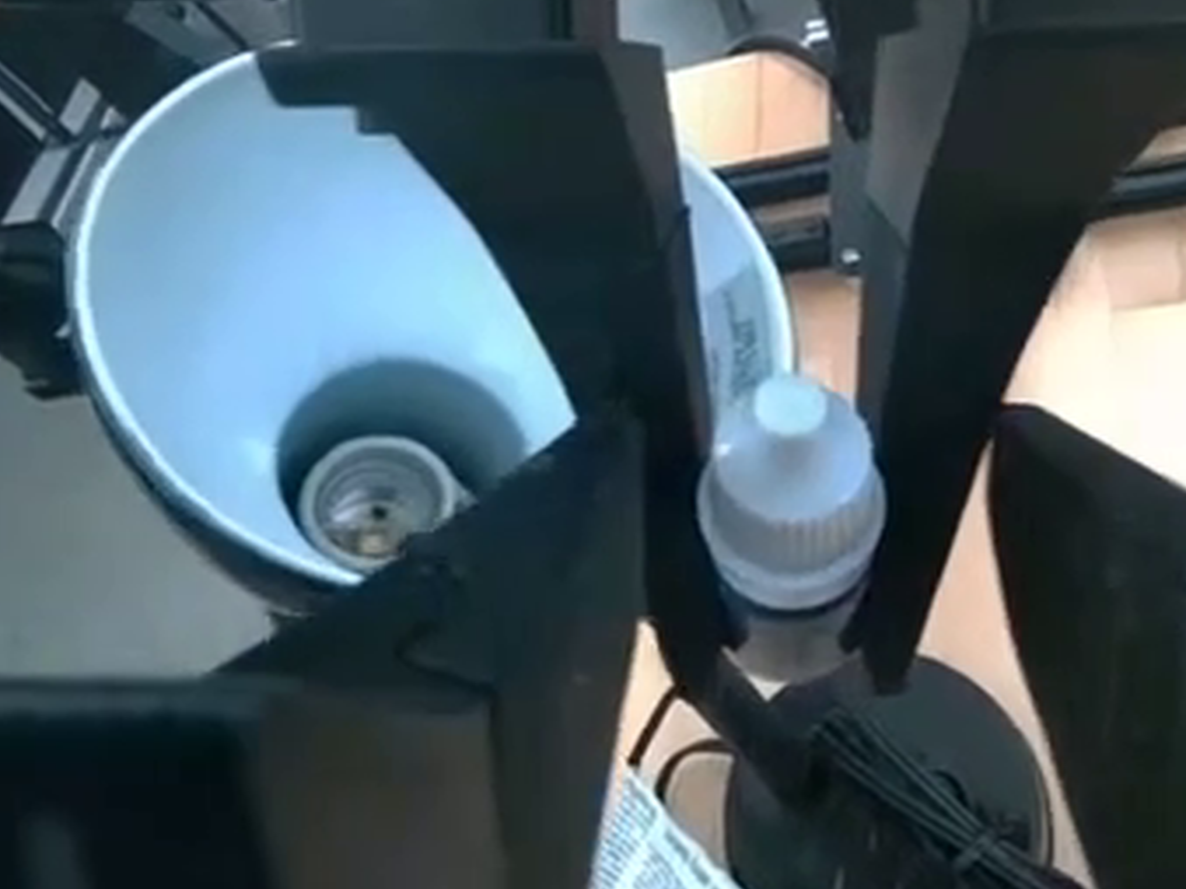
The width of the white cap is 18 mm.
